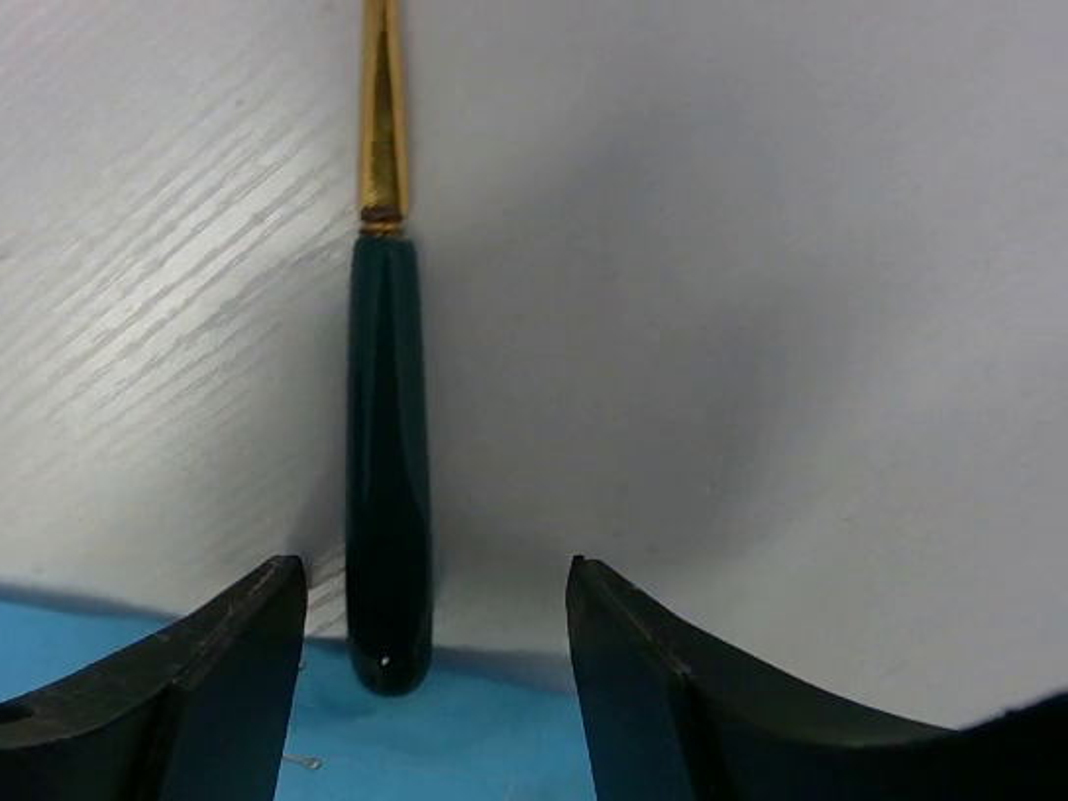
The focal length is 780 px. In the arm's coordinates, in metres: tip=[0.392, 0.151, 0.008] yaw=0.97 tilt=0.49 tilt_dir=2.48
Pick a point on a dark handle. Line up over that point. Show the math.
Dark handle: at (389, 491)
Where the gripper would land: (433, 576)
Error right in the picture ≈ -0.008 m
Error up in the picture ≈ 0.020 m
Picture right, in the arm's axes = (cos(yaw), sin(yaw)) = (cos(0.97), sin(0.97)) = (0.565, 0.825)
Picture up, in the arm's axes = (-sin(yaw), cos(yaw)) = (-0.825, 0.565)
Move = error right × picture right + error up × picture up = -0.008 × (0.565, 0.825) + 0.020 × (-0.825, 0.565) = (-0.021, 0.005) m
New position = tip + move = (0.392, 0.151) + (-0.021, 0.005) = (0.371, 0.156) m
Distance to move = √((-0.021)² + 0.005²) = 0.022 m
Lined up already (within 0.02 m)? 0.022 ≥ 0.02, so no
